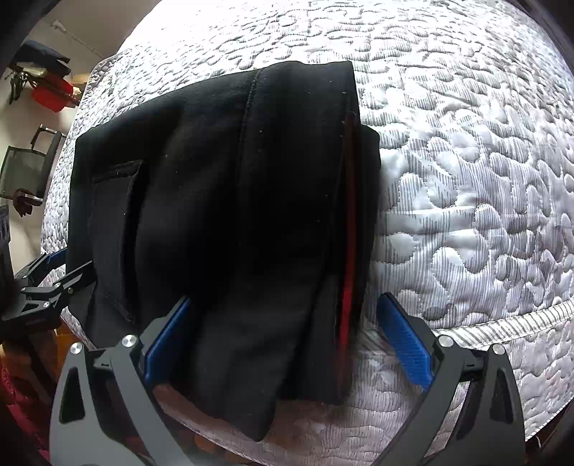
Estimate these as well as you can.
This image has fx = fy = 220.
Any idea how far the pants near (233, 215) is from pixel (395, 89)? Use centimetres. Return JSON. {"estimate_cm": 13.2}
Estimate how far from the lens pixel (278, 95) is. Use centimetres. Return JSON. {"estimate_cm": 7.2}
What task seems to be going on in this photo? Folding clothing
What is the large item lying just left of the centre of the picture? A folded black garment, likely pants
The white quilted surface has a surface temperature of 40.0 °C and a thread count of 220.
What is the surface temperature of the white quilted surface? Its surface temperature is 40.0 °C.
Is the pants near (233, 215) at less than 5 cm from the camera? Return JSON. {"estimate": false}
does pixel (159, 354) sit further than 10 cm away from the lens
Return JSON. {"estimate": false}
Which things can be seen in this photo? Folded black garment, white quilted surface, gripper with blue pads, another black gripper at the left
